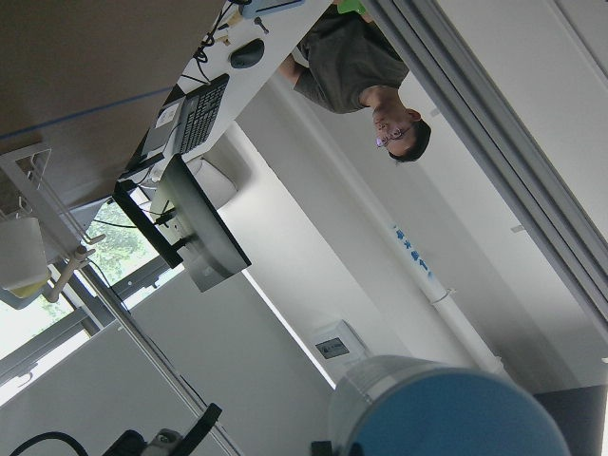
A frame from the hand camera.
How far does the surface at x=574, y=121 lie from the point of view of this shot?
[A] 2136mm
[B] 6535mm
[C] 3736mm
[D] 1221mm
A

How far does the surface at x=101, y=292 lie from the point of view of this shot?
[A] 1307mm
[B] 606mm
A

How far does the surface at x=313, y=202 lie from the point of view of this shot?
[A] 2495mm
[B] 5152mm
A

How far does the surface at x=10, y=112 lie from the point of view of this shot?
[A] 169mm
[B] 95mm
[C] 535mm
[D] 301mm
C

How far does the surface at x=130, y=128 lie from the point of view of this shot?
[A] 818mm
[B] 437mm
A

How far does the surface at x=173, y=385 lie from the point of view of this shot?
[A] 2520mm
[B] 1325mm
B

